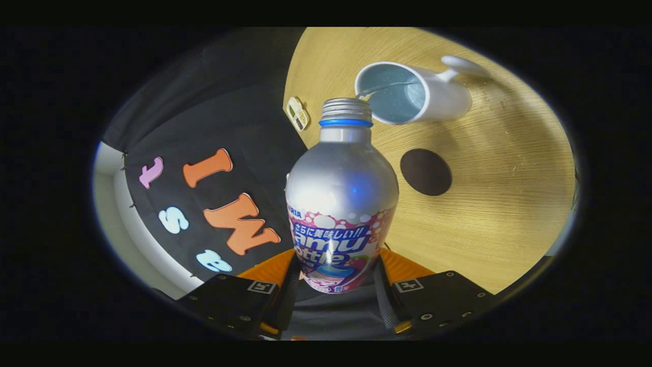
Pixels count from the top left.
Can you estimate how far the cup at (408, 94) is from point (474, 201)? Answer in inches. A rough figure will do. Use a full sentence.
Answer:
The Euclidean distance from point (474, 201) to the cup at (408, 94) measures 8 inches.
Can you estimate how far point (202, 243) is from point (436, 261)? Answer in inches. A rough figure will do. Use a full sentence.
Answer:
The Euclidean distance from point (436, 261) to point (202, 243) measures 41 inches.
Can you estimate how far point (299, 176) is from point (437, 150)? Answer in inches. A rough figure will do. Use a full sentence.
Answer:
The Euclidean distance from point (437, 150) to point (299, 176) measures 9 inches.
